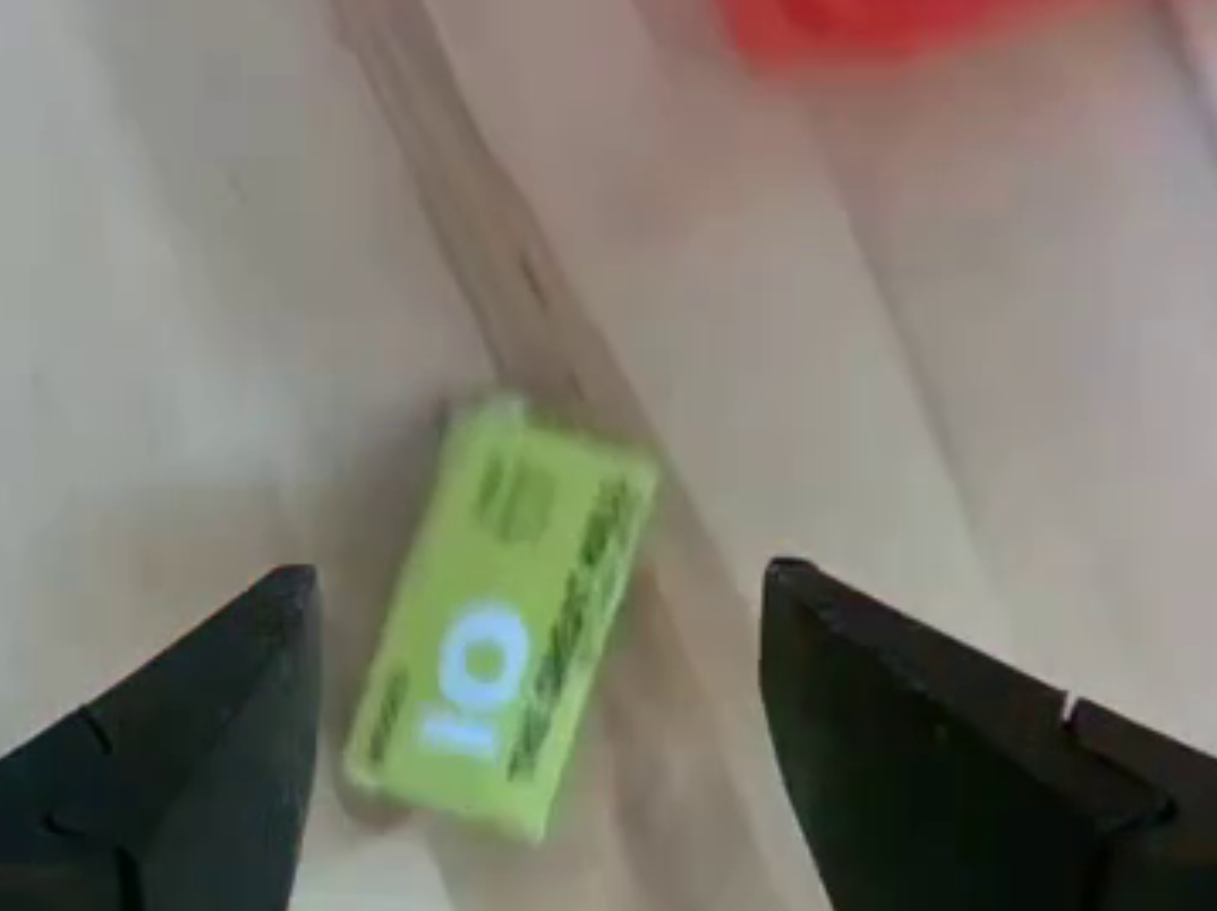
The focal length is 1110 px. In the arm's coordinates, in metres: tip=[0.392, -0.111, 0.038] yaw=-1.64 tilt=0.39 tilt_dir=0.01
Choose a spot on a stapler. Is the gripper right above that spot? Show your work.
Stapler: at (504, 623)
Going straight down, the gripper lands at: (551, 594)
Offset right in the picture ≈ -0.006 m
Offset up in the picture ≈ -0.003 m
Picture right, in the arm's axes = (cos(yaw), sin(yaw)) = (cos(-1.64), sin(-1.64)) = (-0.069, -0.998)
Picture up, in the arm's axes = (-sin(yaw), cos(yaw)) = (0.998, -0.069)
Move = offset right × picture right + offset up × picture up = -0.006 × (-0.069, -0.998) + (-0.003) × (0.998, -0.069) = (-0.003, 0.006) m
New position = tip + move = (0.392, -0.111) + (-0.003, 0.006) = (0.389, -0.105) m
Length of the move = √((-0.003)² + 0.006²) = 0.007 m
Lined up (within 0.02 m)? 0.007 < 0.02, so yes
